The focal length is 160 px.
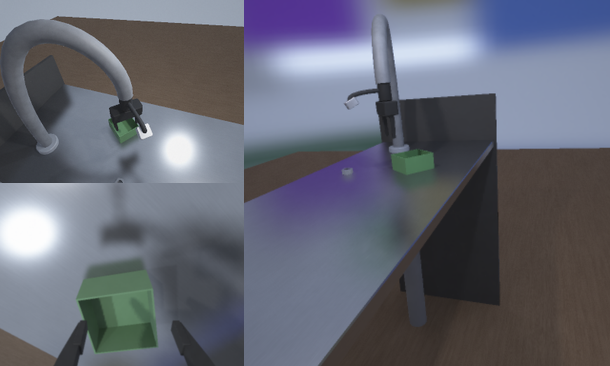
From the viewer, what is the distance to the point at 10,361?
1738mm

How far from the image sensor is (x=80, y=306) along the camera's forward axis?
21.9 centimetres

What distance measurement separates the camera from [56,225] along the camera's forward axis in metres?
0.216

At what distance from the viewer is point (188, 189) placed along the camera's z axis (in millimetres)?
203

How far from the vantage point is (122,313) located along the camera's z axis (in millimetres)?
287

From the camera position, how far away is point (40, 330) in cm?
30.4

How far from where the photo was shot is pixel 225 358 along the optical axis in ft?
1.163

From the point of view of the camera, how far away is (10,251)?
0.230 meters
